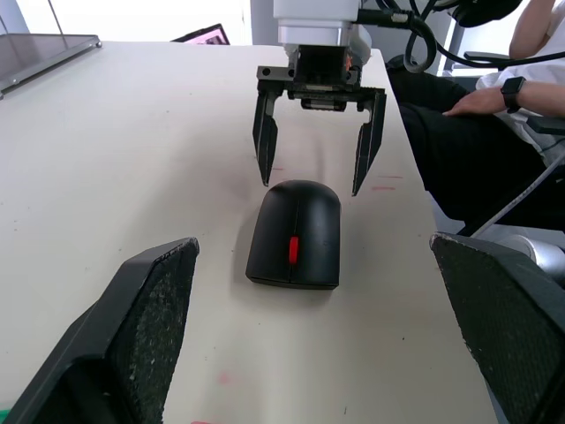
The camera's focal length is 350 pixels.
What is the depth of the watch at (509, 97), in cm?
81.3
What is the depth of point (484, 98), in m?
0.854
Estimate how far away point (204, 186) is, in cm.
31.5
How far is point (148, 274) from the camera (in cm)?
7.1
